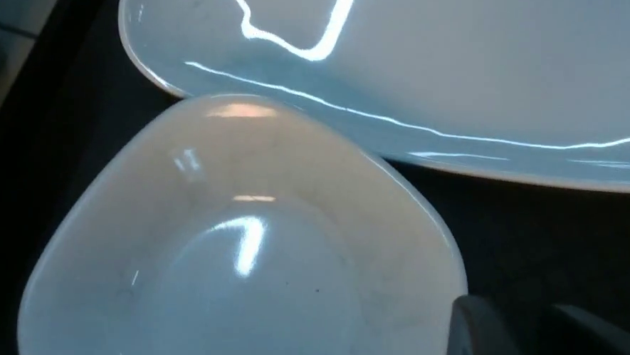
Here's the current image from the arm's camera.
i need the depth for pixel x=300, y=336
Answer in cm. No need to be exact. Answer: 21
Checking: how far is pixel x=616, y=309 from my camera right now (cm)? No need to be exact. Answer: 21
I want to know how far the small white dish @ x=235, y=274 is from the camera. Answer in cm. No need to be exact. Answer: 22
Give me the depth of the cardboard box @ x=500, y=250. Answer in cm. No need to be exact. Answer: not in frame
